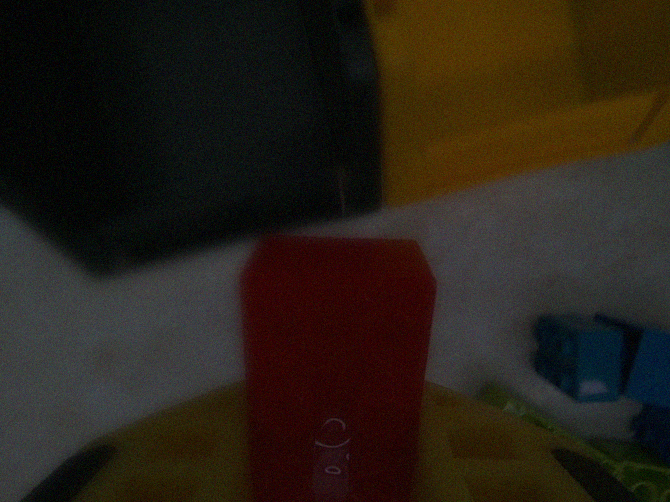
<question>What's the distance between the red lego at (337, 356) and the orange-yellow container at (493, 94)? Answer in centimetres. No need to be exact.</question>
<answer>~17 cm</answer>
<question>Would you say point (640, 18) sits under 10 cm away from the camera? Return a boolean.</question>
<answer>False</answer>
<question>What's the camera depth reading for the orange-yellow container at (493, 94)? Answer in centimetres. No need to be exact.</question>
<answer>~19 cm</answer>
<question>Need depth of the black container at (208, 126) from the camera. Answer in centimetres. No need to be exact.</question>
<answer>~19 cm</answer>
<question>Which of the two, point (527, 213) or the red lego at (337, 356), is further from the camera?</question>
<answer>Point (527, 213)</answer>
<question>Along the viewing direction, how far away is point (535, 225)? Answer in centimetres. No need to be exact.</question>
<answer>~20 cm</answer>
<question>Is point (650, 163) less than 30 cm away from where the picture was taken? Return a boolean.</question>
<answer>True</answer>
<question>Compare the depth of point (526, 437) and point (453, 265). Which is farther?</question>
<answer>Point (453, 265)</answer>
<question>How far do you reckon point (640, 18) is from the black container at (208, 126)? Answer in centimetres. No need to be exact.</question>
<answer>~18 cm</answer>
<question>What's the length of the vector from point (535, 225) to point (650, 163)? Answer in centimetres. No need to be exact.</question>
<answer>~6 cm</answer>
